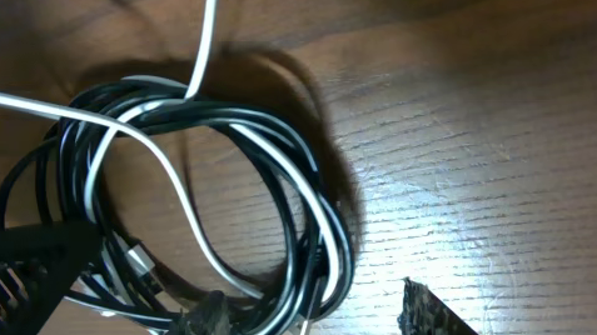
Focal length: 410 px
### Is the separation between pixel column 142, row 236 and the camera under 10 cm? (yes/no)
no

### Is the separation between pixel column 169, row 200 and the camera under 26 cm? (yes/no)
yes

### Is the separation between pixel column 204, row 33 and the camera under 30 cm? (yes/no)
yes

### Is the separation between pixel column 351, row 200 and the camera under 9 cm? (yes/no)
no

### Is the separation between pixel column 304, row 194 and the camera under 8 cm? (yes/no)
no

### Is the separation between pixel column 431, row 184 and the camera under 33 cm? (yes/no)
yes

### What's the z-distance of pixel column 219, row 318 from the camera, in centimetres? Number only.
8.4

